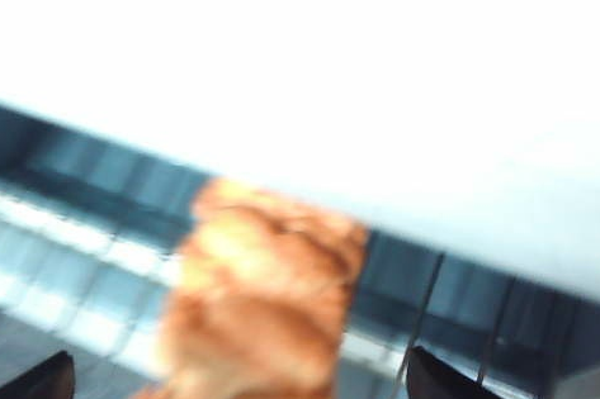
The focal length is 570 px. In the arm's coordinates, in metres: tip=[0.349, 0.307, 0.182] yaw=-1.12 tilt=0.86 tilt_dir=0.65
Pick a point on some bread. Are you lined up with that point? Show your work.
Bread: at (255, 348)
Going straight down, the gripper lands at: (263, 390)
Offset right in the picture ≈ -0.003 m
Offset up in the picture ≈ 0.010 m
Picture right, in the arm's axes = (cos(yaw), sin(yaw)) = (cos(-1.12), sin(-1.12)) = (0.436, -0.900)
Picture up, in the arm's axes = (-sin(yaw), cos(yaw)) = (0.900, 0.436)
Move = offset right × picture right + offset up × picture up = -0.003 × (0.436, -0.900) + 0.010 × (0.900, 0.436) = (0.008, 0.007) m
Goal = tip + move = (0.349, 0.307) + (0.008, 0.007) = (0.357, 0.314) m
Distance to move = √(0.008² + 0.007²) = 0.011 m
Lined up (within 0.02 m)? 0.011 < 0.02, so yes
